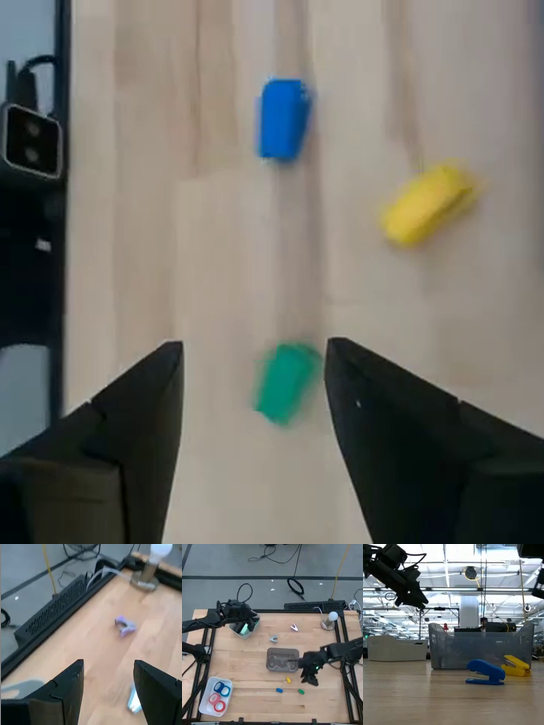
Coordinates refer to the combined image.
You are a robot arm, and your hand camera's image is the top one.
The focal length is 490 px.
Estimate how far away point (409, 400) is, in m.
0.07
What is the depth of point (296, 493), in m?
0.23
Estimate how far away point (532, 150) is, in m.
0.19
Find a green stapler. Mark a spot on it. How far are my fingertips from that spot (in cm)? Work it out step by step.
Where the fingertips would meet: at (253, 359), depth ≈ 10.9 cm
Green stapler: at (288, 377), depth ≈ 22.3 cm
Ahead = object depth − fingertip depth = 22.3 − 10.9 = 11.4 cm
Right of the fingertips ≈ 2.7 cm
Down from the fingertips ≈ 2.8 cm
Distance = √(ahead² + right² + down²) = √(11.4² + 2.7² + 2.8²) = 12.0 cm
